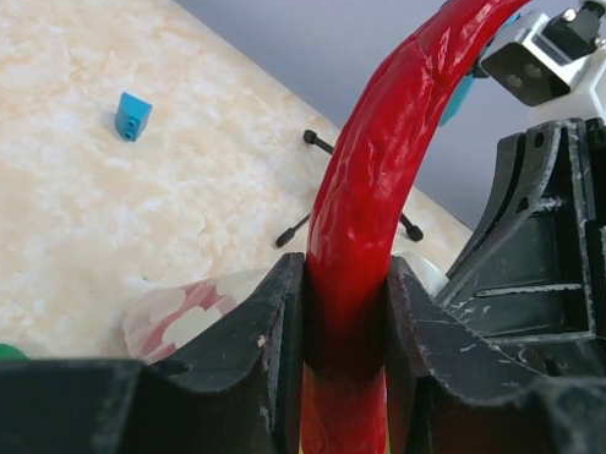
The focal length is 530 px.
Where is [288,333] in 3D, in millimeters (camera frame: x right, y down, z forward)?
(-3, 20, 100)

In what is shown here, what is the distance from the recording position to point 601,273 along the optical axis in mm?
224

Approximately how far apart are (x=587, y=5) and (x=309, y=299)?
0.714 ft

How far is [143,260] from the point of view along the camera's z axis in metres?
0.47

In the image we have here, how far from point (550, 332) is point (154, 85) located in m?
0.53

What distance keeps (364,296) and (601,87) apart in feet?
0.66

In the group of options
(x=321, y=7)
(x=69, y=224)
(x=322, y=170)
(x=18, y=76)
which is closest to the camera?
(x=69, y=224)

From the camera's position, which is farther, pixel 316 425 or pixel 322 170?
pixel 322 170

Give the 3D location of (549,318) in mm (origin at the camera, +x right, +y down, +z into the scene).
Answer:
(115, 43, 241)

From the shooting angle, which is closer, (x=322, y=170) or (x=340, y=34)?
(x=322, y=170)

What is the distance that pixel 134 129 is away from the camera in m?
0.55

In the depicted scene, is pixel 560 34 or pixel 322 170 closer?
pixel 560 34

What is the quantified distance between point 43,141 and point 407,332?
50.1 centimetres

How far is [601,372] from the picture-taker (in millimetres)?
411

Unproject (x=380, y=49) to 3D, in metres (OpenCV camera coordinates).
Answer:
(0.106, -0.243, 0.708)

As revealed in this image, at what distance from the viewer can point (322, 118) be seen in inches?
28.89

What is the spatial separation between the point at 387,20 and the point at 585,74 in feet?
1.57

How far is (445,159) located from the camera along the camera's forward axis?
2.442 feet

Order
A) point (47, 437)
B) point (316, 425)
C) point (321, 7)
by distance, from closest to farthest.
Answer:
point (47, 437) < point (316, 425) < point (321, 7)

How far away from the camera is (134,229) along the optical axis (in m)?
0.49

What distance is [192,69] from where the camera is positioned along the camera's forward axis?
26.64 inches

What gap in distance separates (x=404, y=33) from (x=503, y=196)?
0.49 meters

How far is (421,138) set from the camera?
0.12 m
